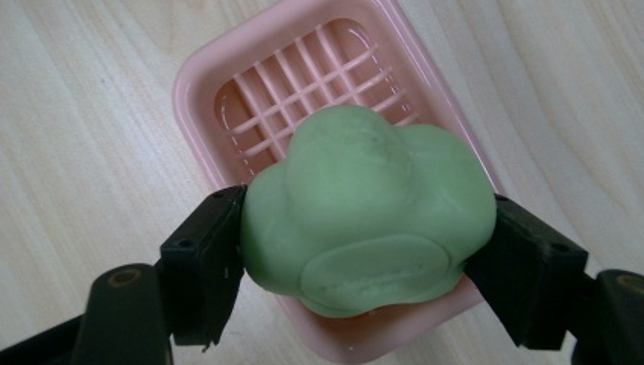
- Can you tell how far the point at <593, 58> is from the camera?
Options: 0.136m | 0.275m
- 0.136m
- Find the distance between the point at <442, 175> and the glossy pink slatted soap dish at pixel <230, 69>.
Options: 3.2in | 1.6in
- 3.2in
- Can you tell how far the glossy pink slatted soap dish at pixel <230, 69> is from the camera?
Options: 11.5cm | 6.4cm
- 11.5cm
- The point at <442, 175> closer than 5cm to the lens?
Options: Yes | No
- No
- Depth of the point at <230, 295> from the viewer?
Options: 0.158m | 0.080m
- 0.080m
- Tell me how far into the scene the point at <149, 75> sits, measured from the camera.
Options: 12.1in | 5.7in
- 5.7in
